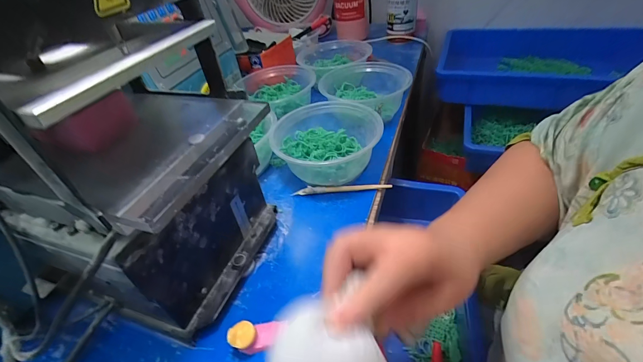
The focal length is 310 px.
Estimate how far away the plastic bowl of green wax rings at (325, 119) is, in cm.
40.6
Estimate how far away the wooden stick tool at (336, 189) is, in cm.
38.2
